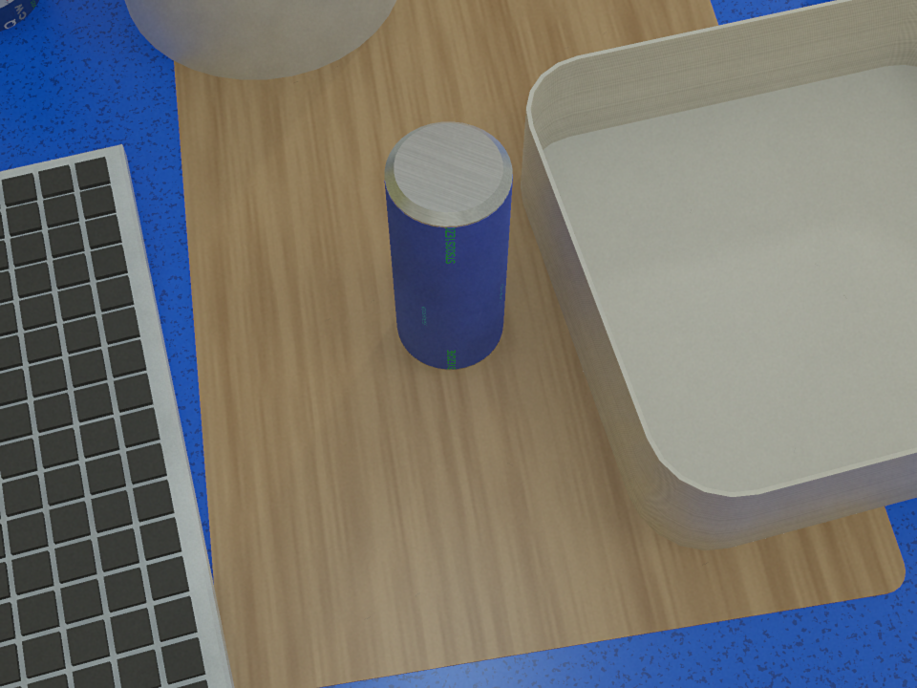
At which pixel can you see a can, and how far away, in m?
(449,242), 0.527 m

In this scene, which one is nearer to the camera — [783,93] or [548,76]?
[548,76]

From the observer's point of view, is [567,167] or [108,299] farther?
[567,167]

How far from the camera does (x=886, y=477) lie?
559 mm

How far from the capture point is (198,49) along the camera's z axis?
70.3 cm

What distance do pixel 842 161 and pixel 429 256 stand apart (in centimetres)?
27.2

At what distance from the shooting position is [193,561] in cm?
57.1

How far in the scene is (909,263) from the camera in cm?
65.8

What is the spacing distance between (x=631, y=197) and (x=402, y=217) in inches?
7.59

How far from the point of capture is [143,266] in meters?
0.65

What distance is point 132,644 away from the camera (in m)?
0.55

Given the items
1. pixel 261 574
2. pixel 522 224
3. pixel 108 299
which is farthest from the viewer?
pixel 522 224

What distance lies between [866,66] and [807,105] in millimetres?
43

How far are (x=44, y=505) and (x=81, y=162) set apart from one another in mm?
190

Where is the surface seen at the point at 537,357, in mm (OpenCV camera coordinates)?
(39, 7, 635)

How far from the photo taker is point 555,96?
2.163 ft

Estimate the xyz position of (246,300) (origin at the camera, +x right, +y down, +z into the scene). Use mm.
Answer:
(-107, -22, 651)

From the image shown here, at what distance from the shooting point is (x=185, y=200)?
0.68 meters
